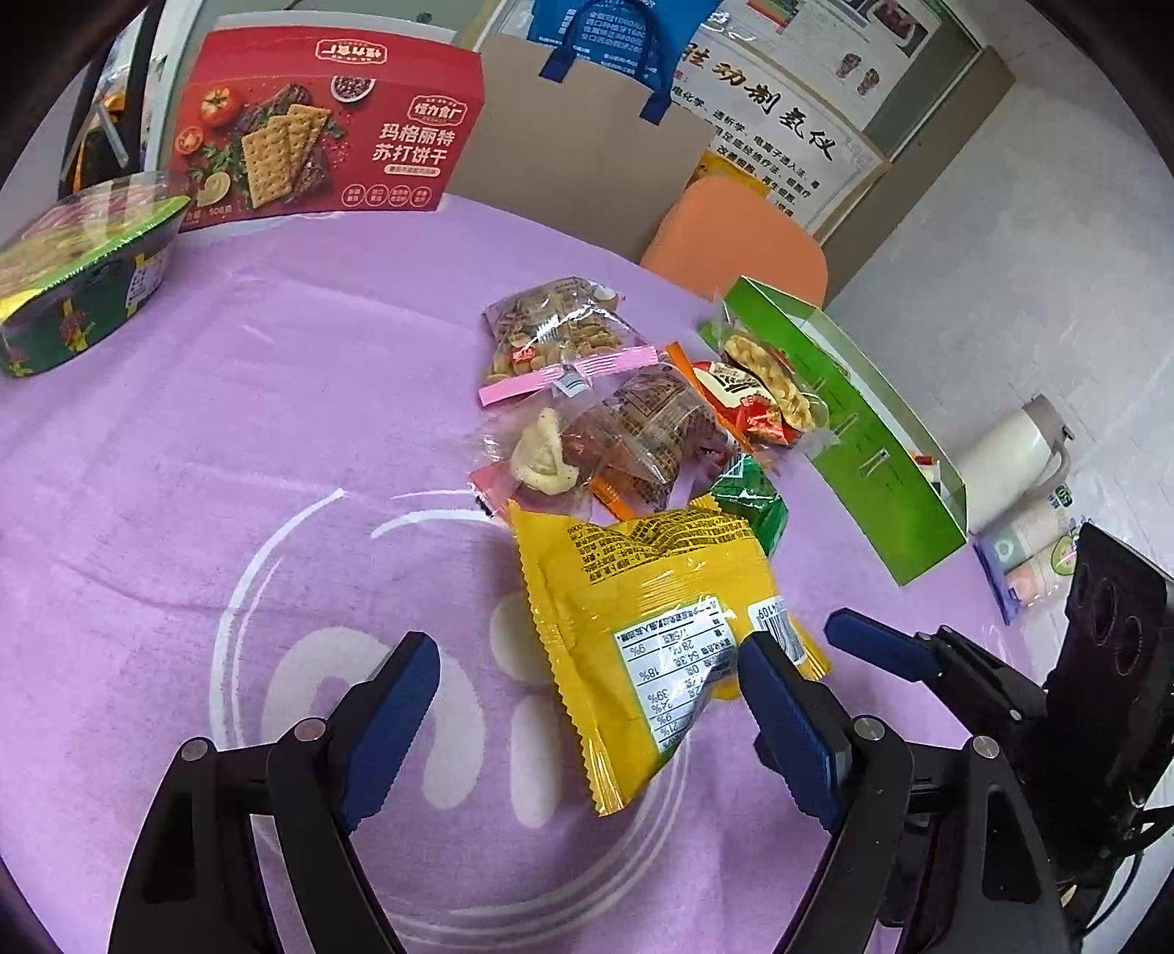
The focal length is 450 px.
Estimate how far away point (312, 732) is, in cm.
6.4
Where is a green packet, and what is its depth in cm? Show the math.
Pixel: (743, 492)
Endpoints: (723, 470), (783, 530)
Size in pixels = √((783 - 723)² + (530 - 470)²) = 85 px
Real size ≈ 3.7 cm
Depth = focal length · real size / size in pixels = 450 · 3.7 / 85 = 19.6 cm
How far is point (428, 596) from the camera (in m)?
0.129
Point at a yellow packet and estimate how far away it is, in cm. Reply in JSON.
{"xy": [642, 610], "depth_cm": 11.6}
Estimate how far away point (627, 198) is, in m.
0.620
